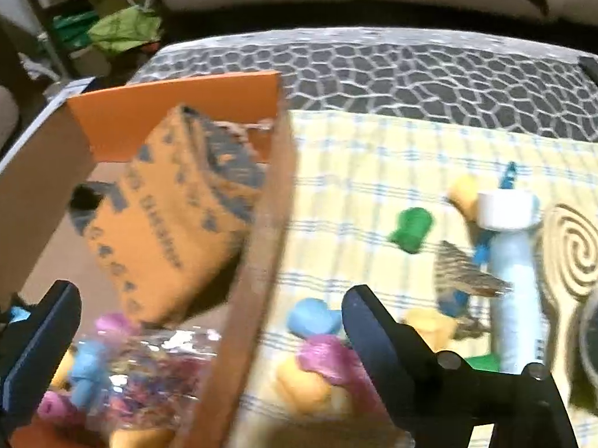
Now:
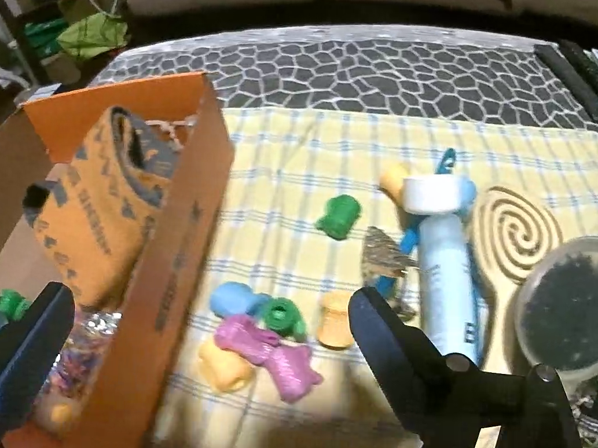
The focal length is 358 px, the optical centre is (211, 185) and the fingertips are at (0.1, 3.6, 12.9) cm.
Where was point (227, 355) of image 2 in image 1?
[308, 377]
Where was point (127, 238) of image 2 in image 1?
[206, 252]
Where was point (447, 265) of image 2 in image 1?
[520, 282]
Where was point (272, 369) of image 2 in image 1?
[358, 391]
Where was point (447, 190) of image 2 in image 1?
[522, 207]
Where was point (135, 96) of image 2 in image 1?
[204, 95]
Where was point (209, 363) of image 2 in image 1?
[287, 385]
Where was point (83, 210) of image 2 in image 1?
[147, 218]
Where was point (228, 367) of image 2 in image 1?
[309, 389]
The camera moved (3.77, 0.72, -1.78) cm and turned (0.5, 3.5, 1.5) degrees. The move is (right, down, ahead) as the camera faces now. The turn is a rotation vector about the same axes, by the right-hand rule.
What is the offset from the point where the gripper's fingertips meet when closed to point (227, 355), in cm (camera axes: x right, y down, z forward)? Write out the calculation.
In image 1: (308, 377)
Lens distortion: too large to triangulate
Estimated depth ≈ 19.4 cm
Right of the camera ≈ 0.9 cm
Down from the camera ≈ 10.0 cm
From the fingertips = (right, down, depth) − fingertips = (0.9, 10.0, 19.4) − (0.1, 3.6, 12.9) = (0.8, 6.4, 6.5) cm
Between the fingers? no
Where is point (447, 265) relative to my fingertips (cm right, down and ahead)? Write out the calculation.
In image 1: (520, 282)
Lens distortion: too large to triangulate
Estimated depth ≈ 18.2 cm
Right of the camera ≈ 14.6 cm
Down from the camera ≈ 4.9 cm
From the fingertips = (right, down, depth) − fingertips = (14.6, 4.9, 18.2) − (0.1, 3.6, 12.9) = (14.5, 1.3, 5.3) cm
Between the fingers? no
